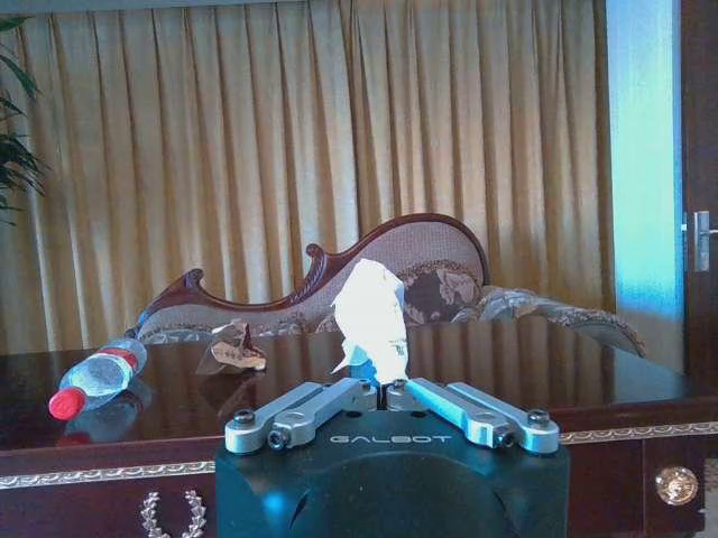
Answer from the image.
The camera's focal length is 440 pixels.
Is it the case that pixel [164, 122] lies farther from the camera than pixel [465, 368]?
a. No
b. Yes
b
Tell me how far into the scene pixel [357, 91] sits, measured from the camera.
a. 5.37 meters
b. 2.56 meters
b
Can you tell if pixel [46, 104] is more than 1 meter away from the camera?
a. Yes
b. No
a
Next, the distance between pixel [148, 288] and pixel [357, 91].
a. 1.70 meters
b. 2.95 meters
a
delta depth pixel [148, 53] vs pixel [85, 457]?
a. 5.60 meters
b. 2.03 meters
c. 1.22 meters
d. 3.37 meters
b
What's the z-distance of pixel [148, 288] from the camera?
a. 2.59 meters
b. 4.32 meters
a
